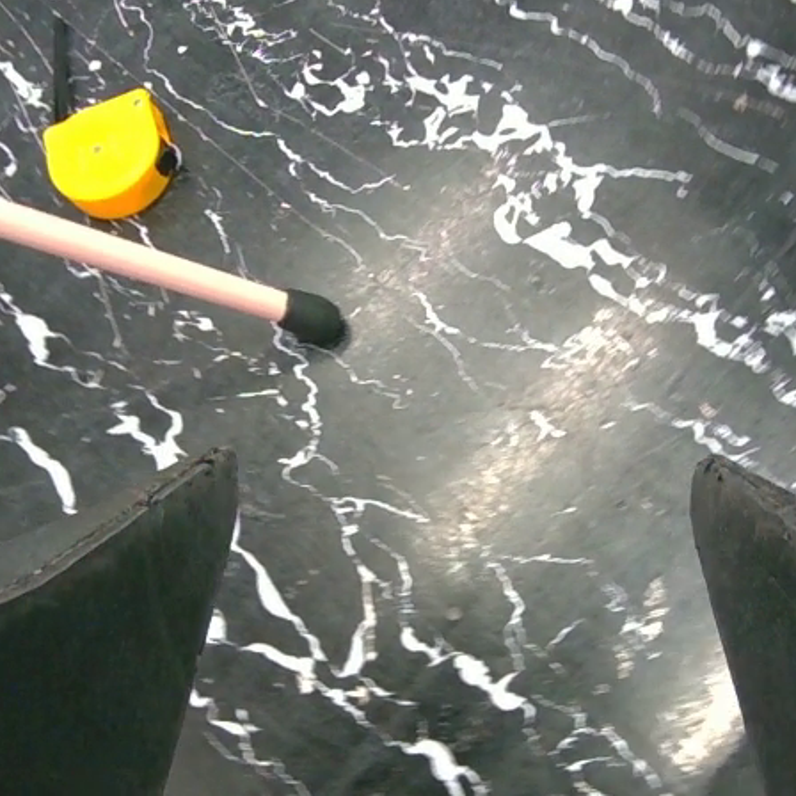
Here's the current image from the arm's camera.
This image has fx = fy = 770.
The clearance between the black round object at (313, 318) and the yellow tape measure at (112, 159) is 10.1 centimetres.
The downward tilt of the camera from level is 70°.
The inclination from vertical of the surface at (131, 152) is 87°.
